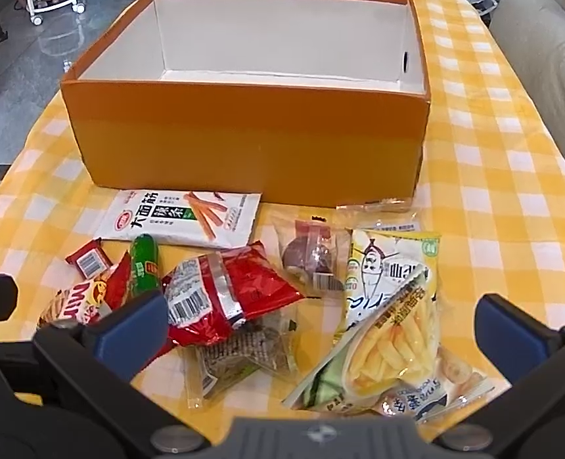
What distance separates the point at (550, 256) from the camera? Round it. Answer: Approximately 14 in
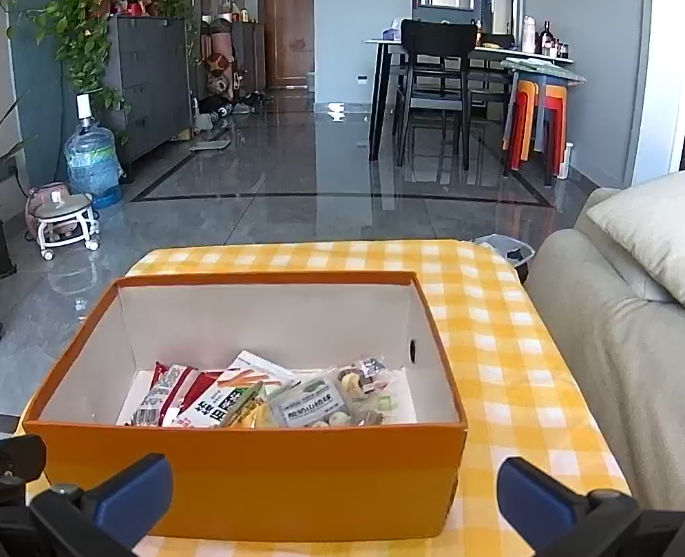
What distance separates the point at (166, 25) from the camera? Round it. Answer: Approximately 120 in
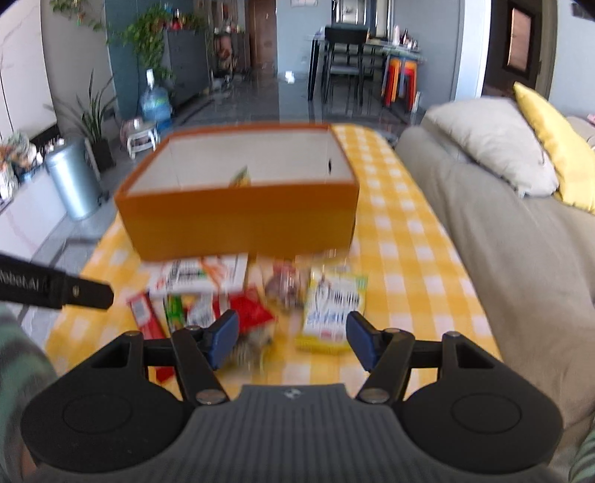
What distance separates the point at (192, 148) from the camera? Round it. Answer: Approximately 18 in
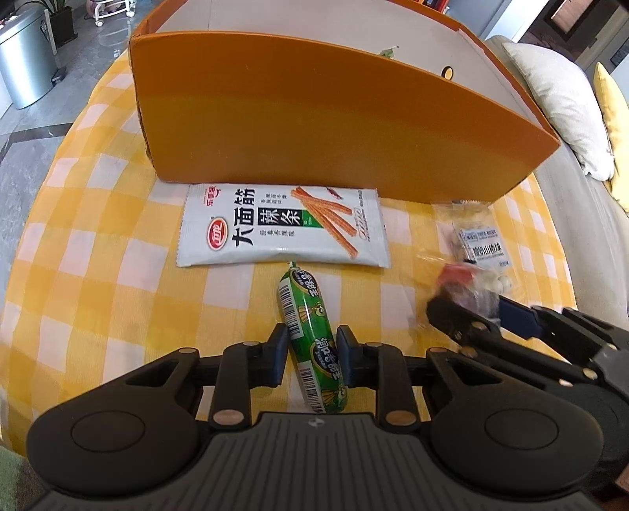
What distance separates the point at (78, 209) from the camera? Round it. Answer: Approximately 6 in
